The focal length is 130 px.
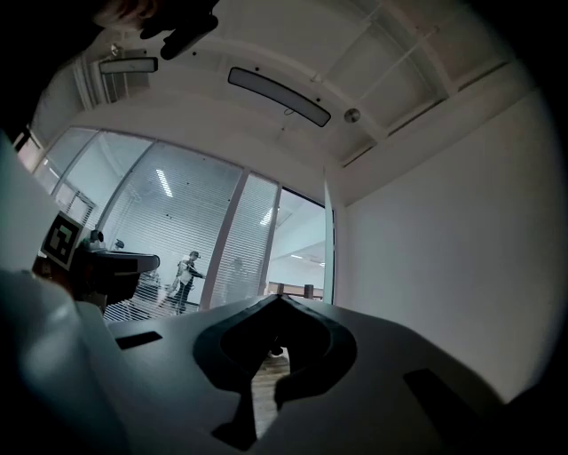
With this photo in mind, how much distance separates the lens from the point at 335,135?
2109 millimetres

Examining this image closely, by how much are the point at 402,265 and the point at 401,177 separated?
1.113 metres

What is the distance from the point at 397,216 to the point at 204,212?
82.13 inches

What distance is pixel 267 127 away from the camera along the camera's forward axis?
76.29 inches

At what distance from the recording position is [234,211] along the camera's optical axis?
125.3cm

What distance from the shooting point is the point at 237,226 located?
123.8 centimetres

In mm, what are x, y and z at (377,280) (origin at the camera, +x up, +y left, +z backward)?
(-611, -1094, -1299)

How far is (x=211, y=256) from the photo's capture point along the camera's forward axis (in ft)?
3.387

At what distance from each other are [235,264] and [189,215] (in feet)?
1.975

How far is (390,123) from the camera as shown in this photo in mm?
1572

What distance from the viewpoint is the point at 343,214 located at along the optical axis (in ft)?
6.744

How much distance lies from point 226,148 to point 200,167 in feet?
1.437

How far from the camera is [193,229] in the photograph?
1029 mm

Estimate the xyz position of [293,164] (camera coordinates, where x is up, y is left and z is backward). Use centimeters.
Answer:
(94.0, -15.4, -189.0)

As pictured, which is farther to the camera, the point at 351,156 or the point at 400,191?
the point at 351,156

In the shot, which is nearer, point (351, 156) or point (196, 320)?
point (196, 320)

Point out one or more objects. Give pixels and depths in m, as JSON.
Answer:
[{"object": "doorway", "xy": [302, 253], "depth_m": 1.502}]

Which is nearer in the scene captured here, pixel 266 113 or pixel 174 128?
pixel 174 128
